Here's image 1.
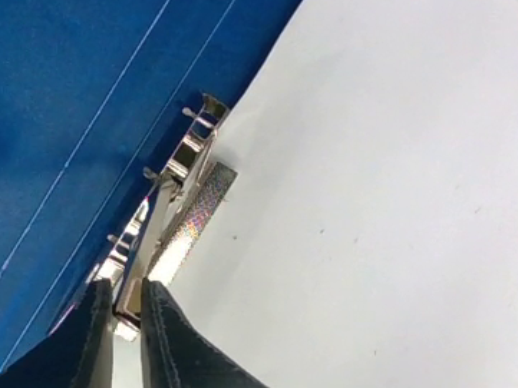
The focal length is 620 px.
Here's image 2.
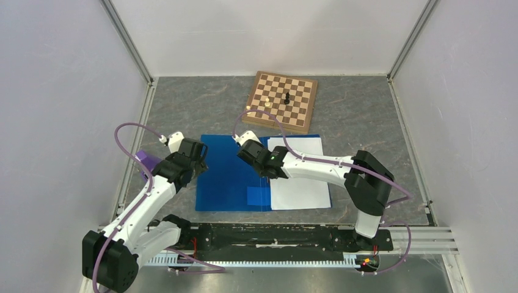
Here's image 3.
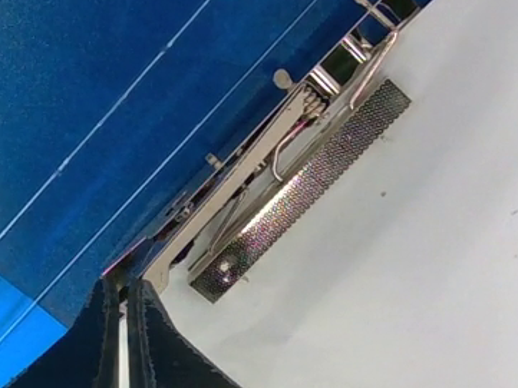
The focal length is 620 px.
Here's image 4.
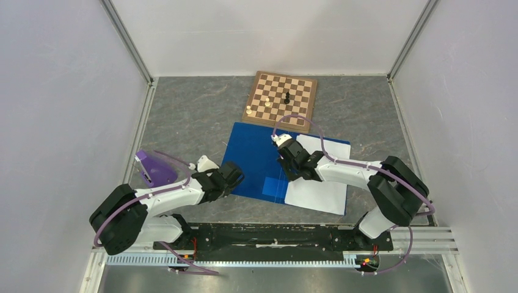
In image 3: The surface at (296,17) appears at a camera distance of 15.0 cm.
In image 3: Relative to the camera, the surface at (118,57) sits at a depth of 14.4 cm.
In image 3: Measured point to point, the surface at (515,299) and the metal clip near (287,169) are 7.4 cm apart.
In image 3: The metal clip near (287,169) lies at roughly 16.0 cm from the camera.
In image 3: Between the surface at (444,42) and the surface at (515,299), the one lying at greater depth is the surface at (515,299).
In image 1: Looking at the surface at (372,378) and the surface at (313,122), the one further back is the surface at (372,378).
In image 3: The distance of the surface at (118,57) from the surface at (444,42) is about 7.7 cm.
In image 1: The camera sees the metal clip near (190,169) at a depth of 20.3 cm.
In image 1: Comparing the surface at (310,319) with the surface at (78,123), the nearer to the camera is the surface at (78,123).
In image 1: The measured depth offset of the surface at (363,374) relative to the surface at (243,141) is 4.4 cm.
